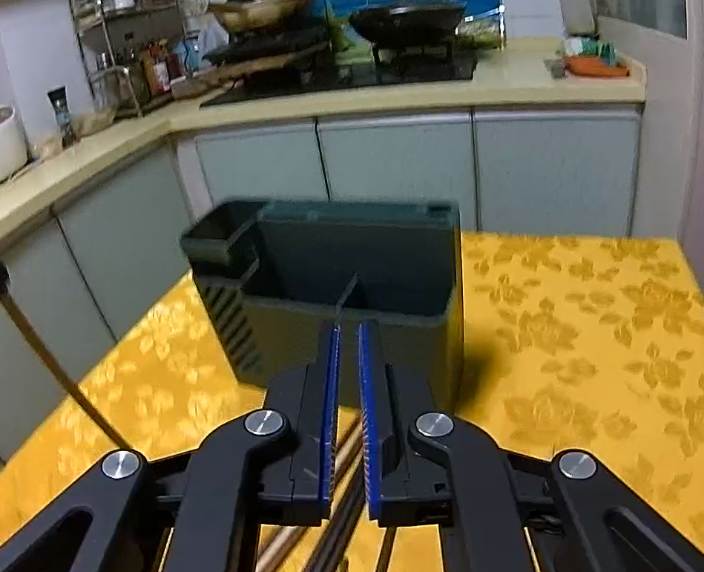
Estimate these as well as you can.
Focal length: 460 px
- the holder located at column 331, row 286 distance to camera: 36.7 cm
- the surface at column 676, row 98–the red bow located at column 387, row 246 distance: Red bow not found
